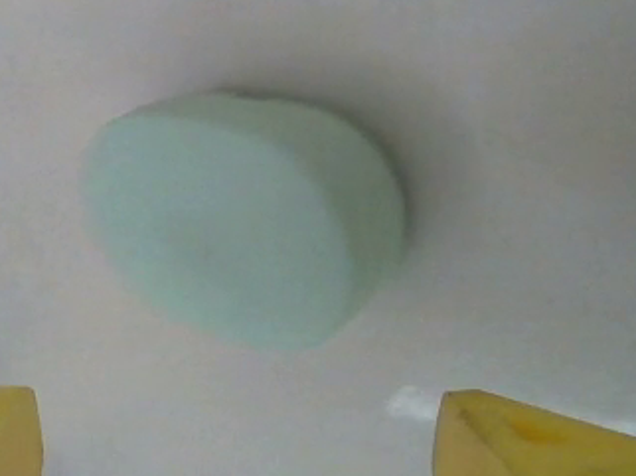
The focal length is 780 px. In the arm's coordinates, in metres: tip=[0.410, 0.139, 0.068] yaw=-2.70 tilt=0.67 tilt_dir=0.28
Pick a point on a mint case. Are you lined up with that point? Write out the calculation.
Mint case: pixel (247, 212)
Spot straight below the gripper: (381, 301)
Gap right in the image: about -0.021 m
Gap up in the image: about 0.011 m
Image right, in the arm's axes = (cos(yaw), sin(yaw)) = (cos(-2.70), sin(-2.70)) = (-0.904, -0.427)
Image up, in the arm's axes = (-sin(yaw), cos(yaw)) = (0.427, -0.904)
Move = gap right * image right + gap up * image up = -0.021 * (-0.904, -0.427) + 0.011 * (0.427, -0.904) = (0.024, -0.001) m
New position = tip + move = (0.410, 0.139) + (0.024, -0.001) = (0.434, 0.138) m
Distance to move = sqrt(0.024^2 + (-0.001)^2) = 0.024 m
Lined up (within 0.02 m)? 0.024 >= 0.02, so no
